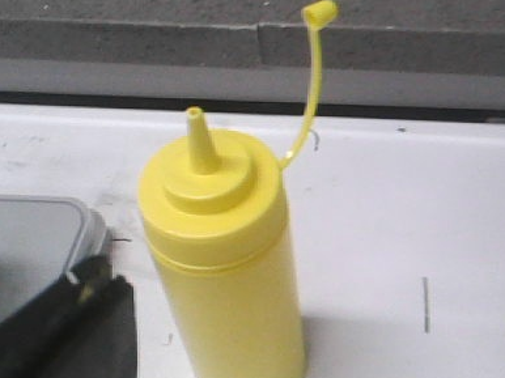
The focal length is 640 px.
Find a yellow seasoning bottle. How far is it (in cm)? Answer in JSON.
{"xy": [213, 204], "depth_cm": 24.8}
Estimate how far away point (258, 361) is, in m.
0.32
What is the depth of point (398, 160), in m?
0.49
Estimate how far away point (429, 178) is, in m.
0.47
